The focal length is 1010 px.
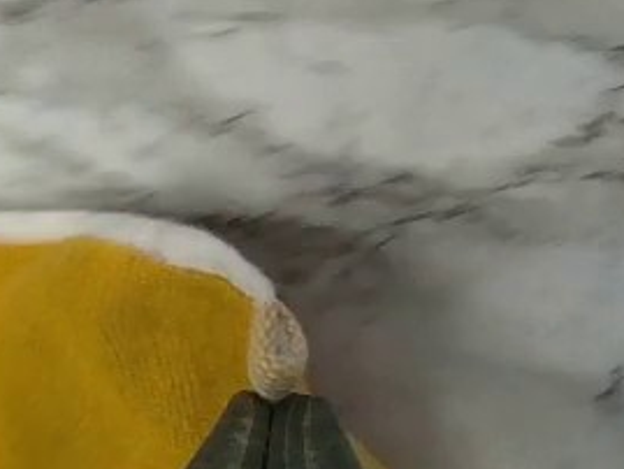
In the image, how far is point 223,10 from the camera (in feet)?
0.588

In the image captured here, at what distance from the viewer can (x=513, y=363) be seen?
17.2 cm

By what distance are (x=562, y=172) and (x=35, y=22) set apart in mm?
103

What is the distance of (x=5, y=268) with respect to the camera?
206mm

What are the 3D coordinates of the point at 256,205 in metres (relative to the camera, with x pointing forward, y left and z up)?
(0.184, 0.010, 0.005)

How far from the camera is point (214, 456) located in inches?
4.44

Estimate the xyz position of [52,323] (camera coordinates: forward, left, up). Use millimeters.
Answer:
(200, 52, -18)

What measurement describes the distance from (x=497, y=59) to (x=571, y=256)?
1.34 inches

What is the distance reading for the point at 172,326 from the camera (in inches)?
7.37

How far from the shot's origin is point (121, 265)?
190 mm

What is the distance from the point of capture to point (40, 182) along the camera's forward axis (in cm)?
20.2

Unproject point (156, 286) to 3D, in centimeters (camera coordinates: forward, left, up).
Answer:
(18.7, 2.9, -1.0)

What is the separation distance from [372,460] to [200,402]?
0.111ft

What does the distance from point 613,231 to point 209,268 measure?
0.229 feet

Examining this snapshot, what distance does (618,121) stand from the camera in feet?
0.516

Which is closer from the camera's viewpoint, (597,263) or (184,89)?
(597,263)

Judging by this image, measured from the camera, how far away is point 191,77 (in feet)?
0.605

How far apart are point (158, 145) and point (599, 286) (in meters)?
0.084
